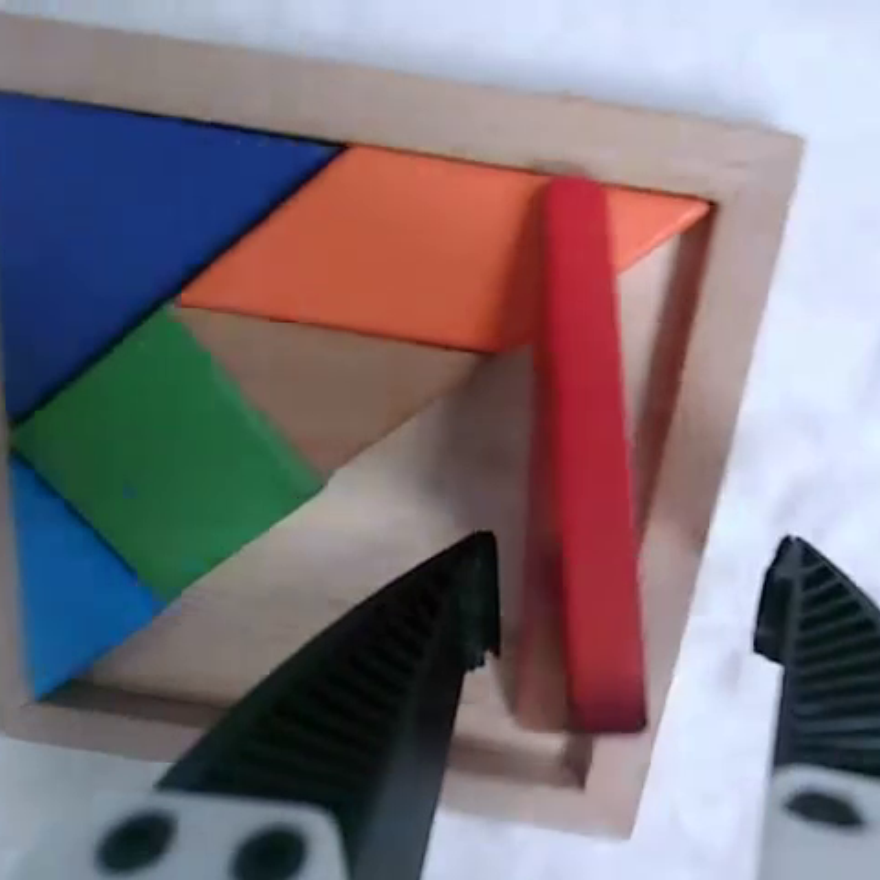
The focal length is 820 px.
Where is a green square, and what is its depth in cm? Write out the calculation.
Position in the image: (153, 444)
Endpoints: (86, 371), (241, 547)
Size in the image = √((241 - 86)² + (547 - 371)²) = 235 px
Real size ≈ 3.4 cm
Distance from the camera = focal length × real size / size in the image = 820 × 3.4 / 235 = 11.9 cm
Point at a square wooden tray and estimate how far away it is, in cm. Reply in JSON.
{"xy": [693, 297], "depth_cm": 11.6}
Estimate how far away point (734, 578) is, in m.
0.14
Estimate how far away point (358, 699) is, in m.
0.09
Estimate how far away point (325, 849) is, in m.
0.07
